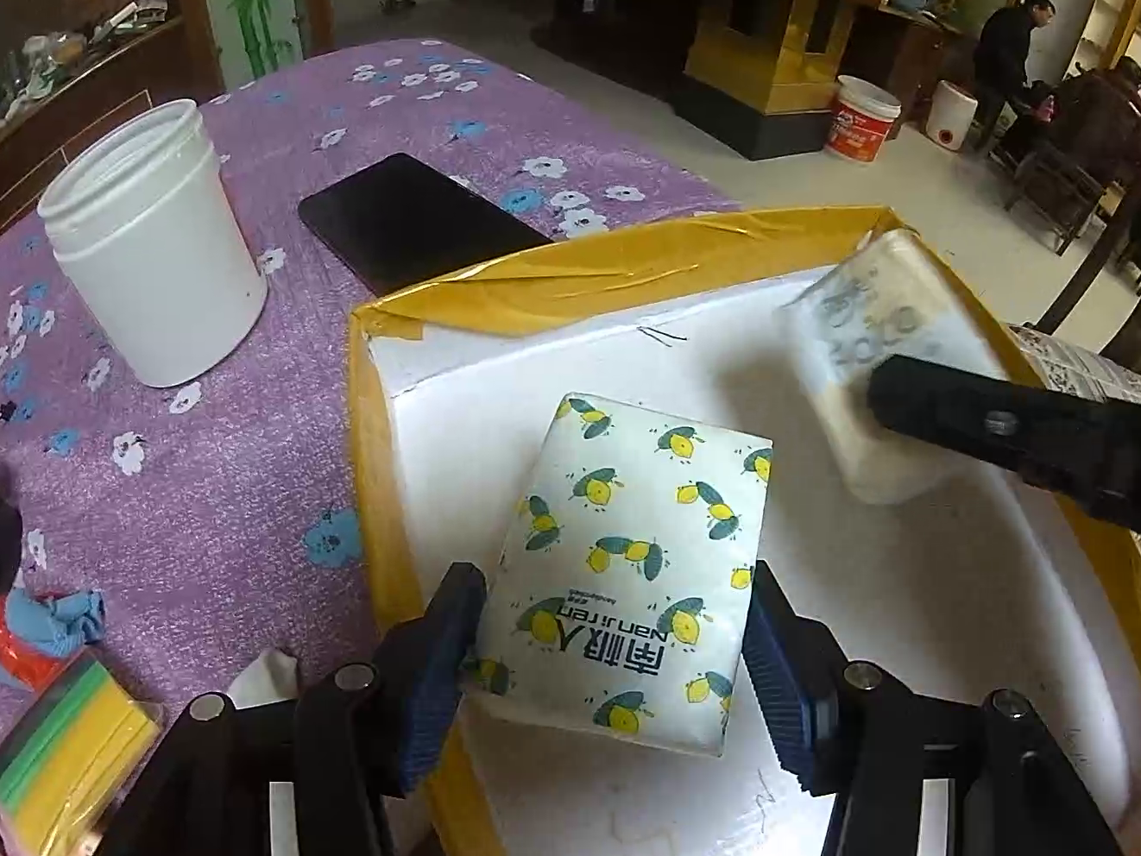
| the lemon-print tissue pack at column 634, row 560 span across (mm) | 50 |
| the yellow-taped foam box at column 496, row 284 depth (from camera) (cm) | 17.4 |
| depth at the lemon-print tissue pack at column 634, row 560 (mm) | 101 |
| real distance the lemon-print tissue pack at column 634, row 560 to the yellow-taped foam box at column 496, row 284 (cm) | 11.4 |
